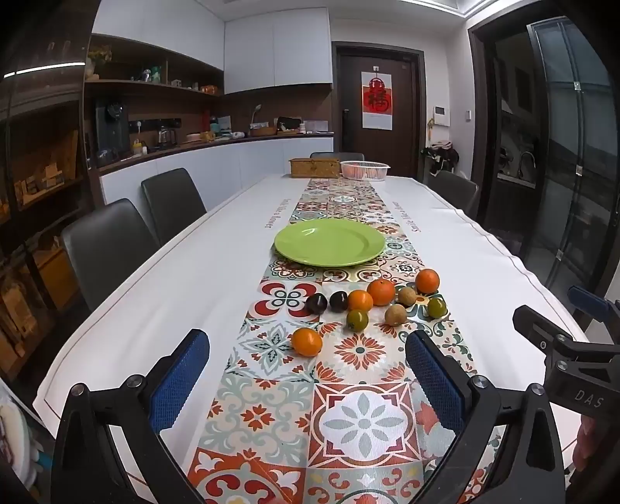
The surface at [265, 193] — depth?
0.913 metres.

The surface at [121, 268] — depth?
0.670 metres.

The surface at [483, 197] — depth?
1.632 metres.

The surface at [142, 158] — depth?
0.886 metres.

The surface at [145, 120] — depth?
1.184 metres.

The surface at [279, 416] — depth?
0.187 metres.

